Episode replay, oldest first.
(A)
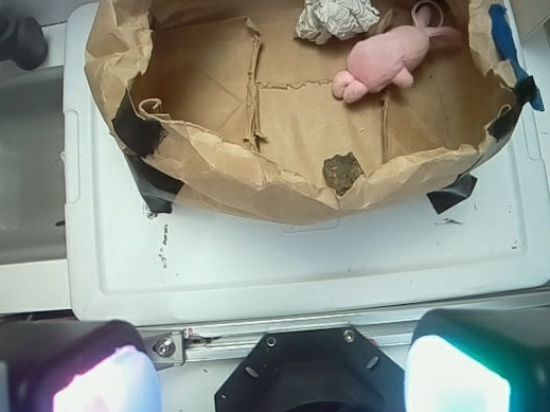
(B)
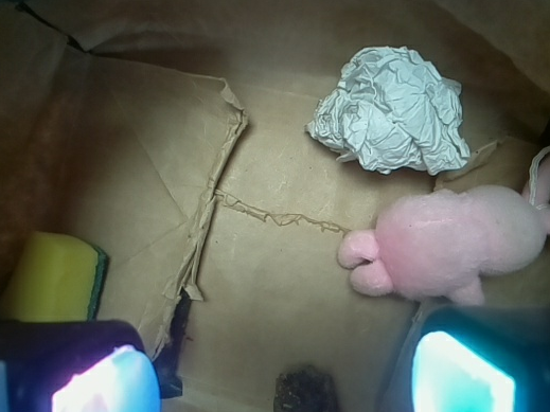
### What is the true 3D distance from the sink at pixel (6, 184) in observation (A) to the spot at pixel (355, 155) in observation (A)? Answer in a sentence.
Taking depth into account, the sink at pixel (6, 184) in observation (A) and the spot at pixel (355, 155) in observation (A) are 37.9 centimetres apart.

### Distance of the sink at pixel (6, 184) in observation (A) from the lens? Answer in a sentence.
By my estimate, the sink at pixel (6, 184) in observation (A) is 37.2 centimetres from the camera.

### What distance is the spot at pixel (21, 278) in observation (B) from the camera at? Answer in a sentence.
The camera is separated from the spot at pixel (21, 278) in observation (B) by 15.0 centimetres.

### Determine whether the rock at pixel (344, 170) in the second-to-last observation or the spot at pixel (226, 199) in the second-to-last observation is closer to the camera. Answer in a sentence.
Of the two, the rock at pixel (344, 170) in the second-to-last observation and the spot at pixel (226, 199) in the second-to-last observation, the one nearest the camera is the spot at pixel (226, 199) in the second-to-last observation.

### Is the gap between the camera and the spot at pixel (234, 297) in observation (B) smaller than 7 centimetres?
nope

